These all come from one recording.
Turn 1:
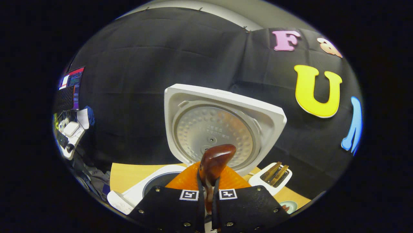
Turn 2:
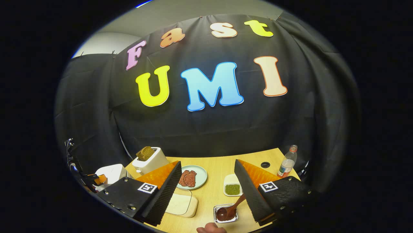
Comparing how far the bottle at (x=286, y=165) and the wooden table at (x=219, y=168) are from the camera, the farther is the wooden table.
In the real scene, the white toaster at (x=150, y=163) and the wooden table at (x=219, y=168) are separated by 37.4 cm, point to point.
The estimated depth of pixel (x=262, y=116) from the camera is 55.2 cm.
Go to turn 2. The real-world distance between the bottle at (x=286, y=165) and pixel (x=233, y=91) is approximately 50.5 cm.
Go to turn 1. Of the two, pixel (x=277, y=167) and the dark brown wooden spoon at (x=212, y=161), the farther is pixel (x=277, y=167).
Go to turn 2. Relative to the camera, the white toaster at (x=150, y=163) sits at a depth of 42.8 cm.
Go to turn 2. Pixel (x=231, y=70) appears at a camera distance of 53.3 cm.
